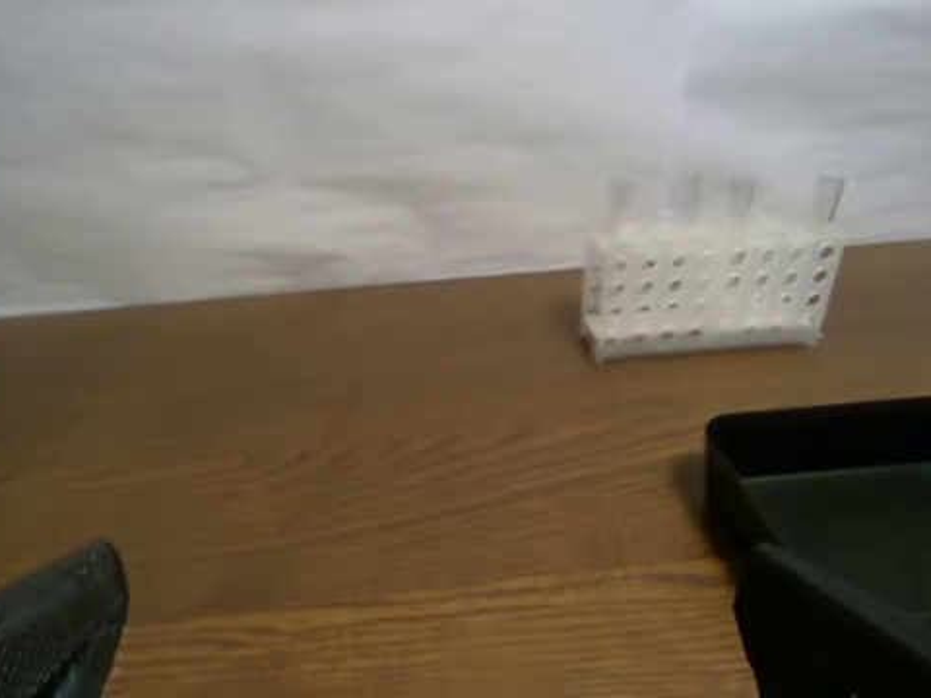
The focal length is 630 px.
What would a ruler say the white perforated plastic rack at [701, 284] is, lengthwise (inches)?
About 7.2in.
What is the distance between the black tray at [902, 487] and the white perforated plastic rack at [701, 284], measured point to point (inches)?
About 6.9in.
Which is at less depth: the black tray at [902, 487] or the white perforated plastic rack at [701, 284]?
The black tray.
To grasp the white perforated plastic rack at [701, 284], what opening width is needed (inches)?
About 3.8in.
